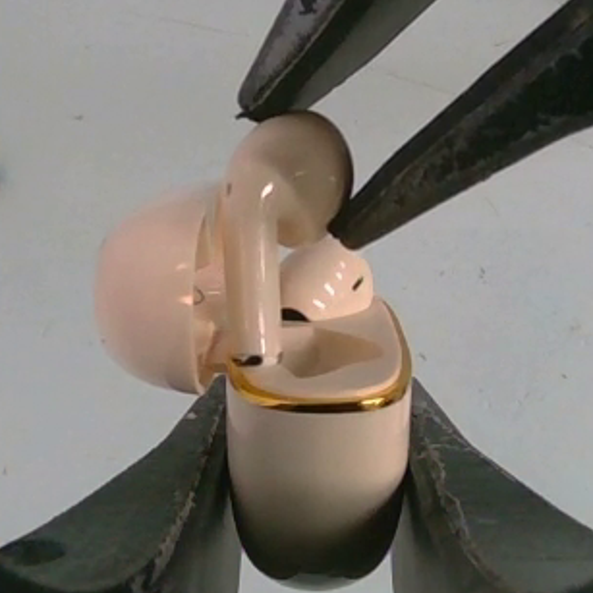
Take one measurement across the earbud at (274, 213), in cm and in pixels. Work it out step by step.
Physical span ~ 2.7 cm
Opposite edges: (226, 327), (316, 114)
Span in pixels = sqrt((316 - 226)**2 + (327 - 114)**2) = 231 px
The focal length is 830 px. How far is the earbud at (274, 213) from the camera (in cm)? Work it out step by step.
Distance = focal length * physical span / span in pixels = 830 * 2.7 / 231 = 9.7 cm
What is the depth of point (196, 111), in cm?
38.9
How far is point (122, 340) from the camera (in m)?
0.095
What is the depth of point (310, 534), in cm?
9.6
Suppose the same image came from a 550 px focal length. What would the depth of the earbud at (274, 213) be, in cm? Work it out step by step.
Distance = focal length * physical span / span in pixels = 550 * 2.7 / 231 = 6.4 cm
